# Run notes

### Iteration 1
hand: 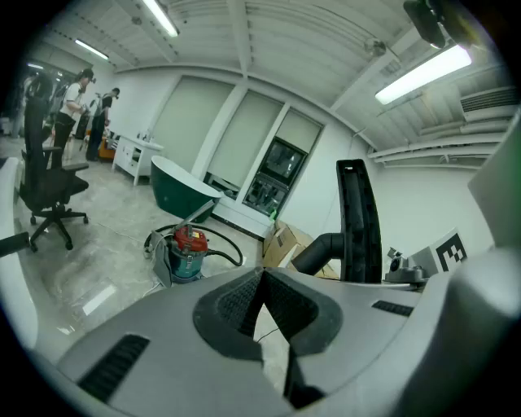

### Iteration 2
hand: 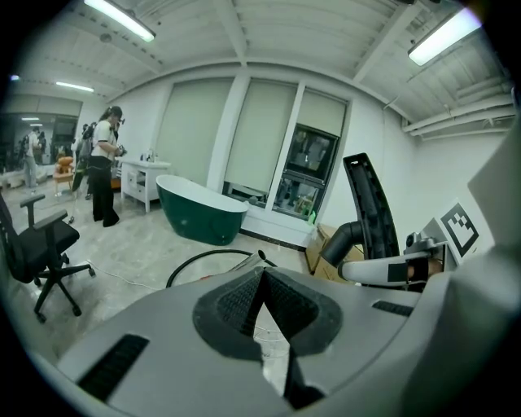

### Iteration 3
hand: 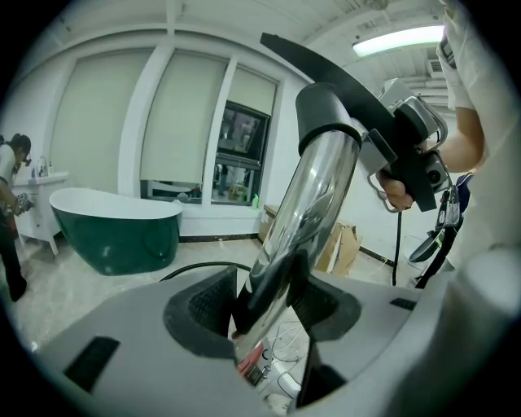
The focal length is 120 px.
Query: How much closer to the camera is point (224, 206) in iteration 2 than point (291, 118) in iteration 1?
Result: 35 centimeters
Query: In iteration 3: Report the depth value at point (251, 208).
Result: 178 centimeters
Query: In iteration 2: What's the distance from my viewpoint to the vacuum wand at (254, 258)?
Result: 30 centimeters
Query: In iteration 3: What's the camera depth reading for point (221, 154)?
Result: 151 centimeters
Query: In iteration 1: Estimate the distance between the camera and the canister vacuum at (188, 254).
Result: 73 centimeters
